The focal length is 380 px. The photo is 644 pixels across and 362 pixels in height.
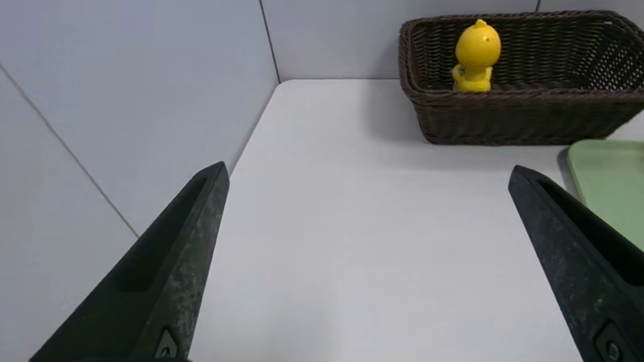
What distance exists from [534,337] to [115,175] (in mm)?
387

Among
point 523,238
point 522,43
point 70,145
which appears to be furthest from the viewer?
point 522,43

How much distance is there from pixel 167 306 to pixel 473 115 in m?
0.443

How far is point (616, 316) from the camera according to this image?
72mm

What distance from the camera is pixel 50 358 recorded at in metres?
0.063

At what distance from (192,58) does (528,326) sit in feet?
1.433

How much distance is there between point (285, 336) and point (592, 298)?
1.004ft

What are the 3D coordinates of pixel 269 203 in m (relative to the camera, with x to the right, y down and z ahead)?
(-0.063, 0.028, 0.473)

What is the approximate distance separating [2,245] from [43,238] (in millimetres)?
26

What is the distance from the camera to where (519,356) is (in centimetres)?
30.2

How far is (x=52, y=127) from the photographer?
0.281 metres

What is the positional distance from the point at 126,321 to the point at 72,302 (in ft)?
0.960

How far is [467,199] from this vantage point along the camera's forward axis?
0.431 m

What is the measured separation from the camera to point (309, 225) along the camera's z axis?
439mm

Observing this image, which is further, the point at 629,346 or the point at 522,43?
the point at 522,43

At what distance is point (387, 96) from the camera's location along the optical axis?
0.609 metres

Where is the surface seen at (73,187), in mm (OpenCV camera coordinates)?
(-190, 5, 300)

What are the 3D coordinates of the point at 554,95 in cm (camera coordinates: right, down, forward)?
(24.9, -9.2, 39.1)

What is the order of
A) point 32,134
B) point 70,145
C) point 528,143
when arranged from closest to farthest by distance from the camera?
point 32,134 < point 70,145 < point 528,143

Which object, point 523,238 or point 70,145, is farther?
point 523,238

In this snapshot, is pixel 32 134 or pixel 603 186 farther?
pixel 603 186

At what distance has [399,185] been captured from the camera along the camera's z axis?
463mm

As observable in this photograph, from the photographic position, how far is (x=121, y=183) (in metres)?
0.346
